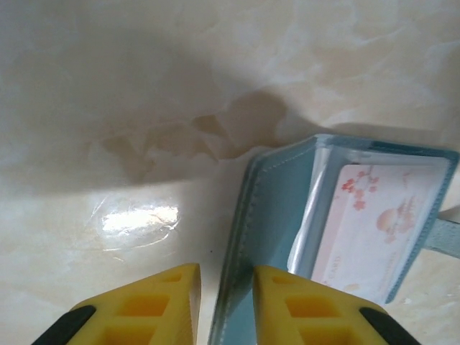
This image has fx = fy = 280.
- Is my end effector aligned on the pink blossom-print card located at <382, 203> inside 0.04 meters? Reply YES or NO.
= NO
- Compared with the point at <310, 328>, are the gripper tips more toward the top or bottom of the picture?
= top
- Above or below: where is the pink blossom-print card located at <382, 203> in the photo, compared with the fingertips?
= above
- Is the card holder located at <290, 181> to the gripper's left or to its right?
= right
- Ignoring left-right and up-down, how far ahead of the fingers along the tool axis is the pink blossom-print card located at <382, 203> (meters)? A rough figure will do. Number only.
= 0.05
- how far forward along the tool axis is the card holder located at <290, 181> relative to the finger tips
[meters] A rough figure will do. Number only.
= 0.04
